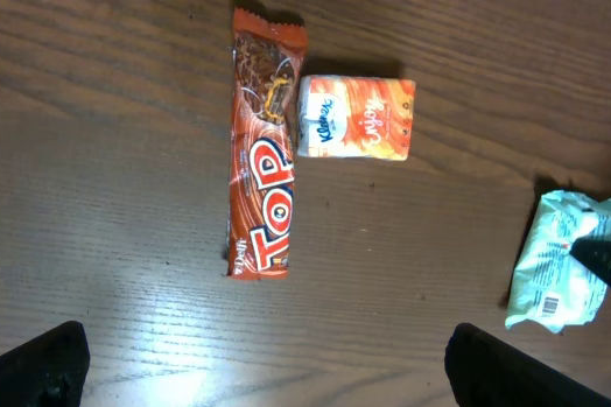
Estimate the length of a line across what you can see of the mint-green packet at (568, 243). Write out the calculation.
Physical size ≈ 12.1 cm
Edges: (548, 328), (581, 194)
Size in the image = √((581 − 548)² + (328 − 194)²) = 138 px
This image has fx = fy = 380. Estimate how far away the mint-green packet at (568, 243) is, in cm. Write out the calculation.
Depth = focal length × physical size / size in the image = 380 × 12.1 / 138 = 33.3 cm
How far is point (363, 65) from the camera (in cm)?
26.6
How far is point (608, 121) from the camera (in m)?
0.32
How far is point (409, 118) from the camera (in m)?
0.25
